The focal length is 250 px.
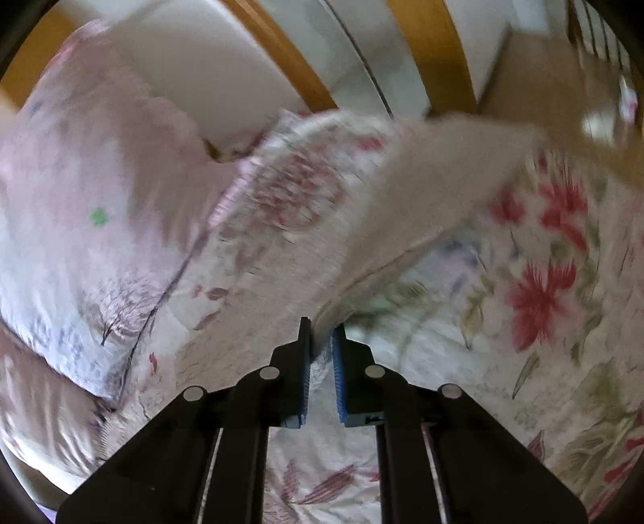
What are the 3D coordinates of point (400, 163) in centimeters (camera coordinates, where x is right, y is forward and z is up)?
(6.3, 18.0, 7.9)

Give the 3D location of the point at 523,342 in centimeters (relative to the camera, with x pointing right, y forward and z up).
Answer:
(9.8, 8.6, -3.9)

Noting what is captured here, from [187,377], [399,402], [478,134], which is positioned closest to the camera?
[399,402]

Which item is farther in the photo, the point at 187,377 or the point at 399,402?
the point at 187,377

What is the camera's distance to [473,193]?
13.3cm

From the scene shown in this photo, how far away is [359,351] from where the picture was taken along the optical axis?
0.095 meters

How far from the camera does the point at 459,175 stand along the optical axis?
14.4 centimetres

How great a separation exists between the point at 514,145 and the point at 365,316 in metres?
0.175

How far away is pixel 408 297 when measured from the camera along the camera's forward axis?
0.130m

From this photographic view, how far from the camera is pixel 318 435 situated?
0.115 m

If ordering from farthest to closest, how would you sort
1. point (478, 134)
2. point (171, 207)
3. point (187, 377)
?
point (171, 207), point (187, 377), point (478, 134)

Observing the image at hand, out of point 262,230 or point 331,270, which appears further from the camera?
point 262,230

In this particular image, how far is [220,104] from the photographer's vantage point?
0.300 meters

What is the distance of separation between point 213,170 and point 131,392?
13.58 inches

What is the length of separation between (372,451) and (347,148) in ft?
0.781

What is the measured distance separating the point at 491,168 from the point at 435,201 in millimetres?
52

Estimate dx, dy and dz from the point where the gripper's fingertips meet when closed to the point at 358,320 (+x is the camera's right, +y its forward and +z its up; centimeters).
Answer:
(2.0, 1.0, 0.3)

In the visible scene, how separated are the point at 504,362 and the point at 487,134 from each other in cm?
17.2

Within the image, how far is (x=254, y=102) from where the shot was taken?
33.7 cm

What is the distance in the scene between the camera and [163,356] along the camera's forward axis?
0.232m

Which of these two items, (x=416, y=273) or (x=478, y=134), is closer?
(x=416, y=273)

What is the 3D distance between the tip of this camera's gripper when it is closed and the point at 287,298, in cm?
5.3

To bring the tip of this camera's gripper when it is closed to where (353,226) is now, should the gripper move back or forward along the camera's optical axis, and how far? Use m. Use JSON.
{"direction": "forward", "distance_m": 0.046}

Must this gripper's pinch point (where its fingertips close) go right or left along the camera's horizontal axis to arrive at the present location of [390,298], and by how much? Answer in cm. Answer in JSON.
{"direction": "right", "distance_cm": 3.8}

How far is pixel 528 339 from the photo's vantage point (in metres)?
0.085

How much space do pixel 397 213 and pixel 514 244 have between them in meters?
0.079

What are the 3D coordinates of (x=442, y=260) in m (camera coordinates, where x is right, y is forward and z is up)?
(0.069, 0.128, 0.001)
